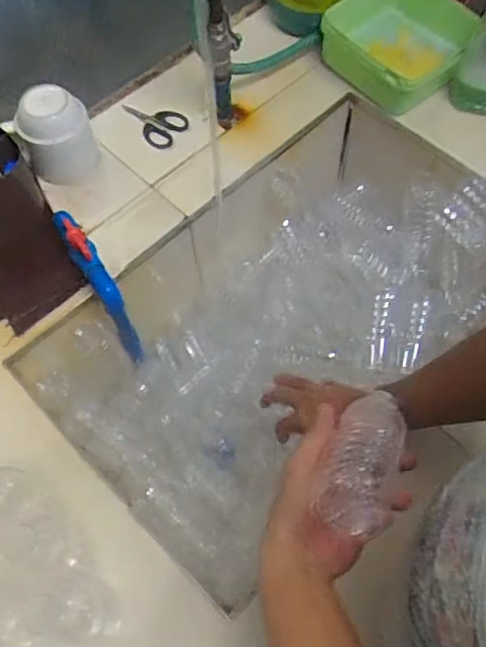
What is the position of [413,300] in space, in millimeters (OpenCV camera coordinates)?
(254, -34, 875)

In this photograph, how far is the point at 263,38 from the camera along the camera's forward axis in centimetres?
106.7

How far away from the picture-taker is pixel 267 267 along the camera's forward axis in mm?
1004

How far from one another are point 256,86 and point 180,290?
36.0 cm

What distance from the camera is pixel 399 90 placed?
0.935m

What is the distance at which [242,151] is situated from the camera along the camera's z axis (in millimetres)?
958

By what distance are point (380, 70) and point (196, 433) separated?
2.070 feet

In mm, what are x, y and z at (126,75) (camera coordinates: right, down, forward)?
(-199, -425, 997)

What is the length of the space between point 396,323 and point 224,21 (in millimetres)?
491

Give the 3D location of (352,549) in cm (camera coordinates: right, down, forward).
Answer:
(8.9, 18.4, 47.5)

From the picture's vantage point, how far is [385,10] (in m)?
1.023

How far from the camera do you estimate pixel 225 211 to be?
3.127 ft

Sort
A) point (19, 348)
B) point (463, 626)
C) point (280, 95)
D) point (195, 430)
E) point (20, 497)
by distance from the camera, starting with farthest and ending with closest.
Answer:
point (280, 95) > point (195, 430) > point (19, 348) > point (20, 497) > point (463, 626)

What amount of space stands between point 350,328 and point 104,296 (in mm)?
371

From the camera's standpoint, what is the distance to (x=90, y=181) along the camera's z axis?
0.867 metres

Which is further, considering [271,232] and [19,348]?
[271,232]

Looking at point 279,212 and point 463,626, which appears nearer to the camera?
point 463,626

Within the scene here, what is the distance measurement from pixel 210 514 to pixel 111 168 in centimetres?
52.6

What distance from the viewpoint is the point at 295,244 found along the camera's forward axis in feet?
3.363

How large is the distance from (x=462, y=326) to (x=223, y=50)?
20.33 inches

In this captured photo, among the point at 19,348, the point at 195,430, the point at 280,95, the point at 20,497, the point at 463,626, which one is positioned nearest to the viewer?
the point at 463,626

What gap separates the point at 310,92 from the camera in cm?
100.6
